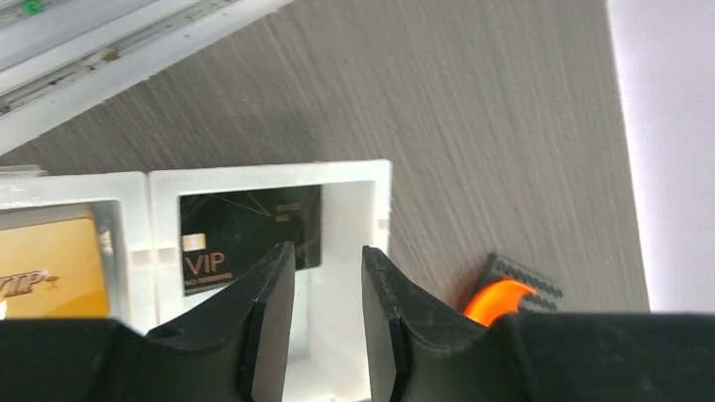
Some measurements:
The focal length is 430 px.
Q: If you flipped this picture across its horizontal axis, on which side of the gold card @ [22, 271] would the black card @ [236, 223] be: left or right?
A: right
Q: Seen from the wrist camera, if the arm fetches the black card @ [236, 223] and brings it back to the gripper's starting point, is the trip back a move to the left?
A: no
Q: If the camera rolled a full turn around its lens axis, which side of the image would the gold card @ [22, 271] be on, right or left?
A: left
